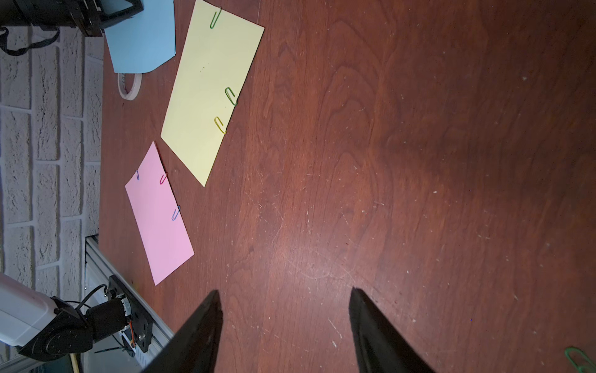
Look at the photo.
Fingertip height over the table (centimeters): 11.2
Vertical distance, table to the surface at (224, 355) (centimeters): 0.0
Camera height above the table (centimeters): 19.1
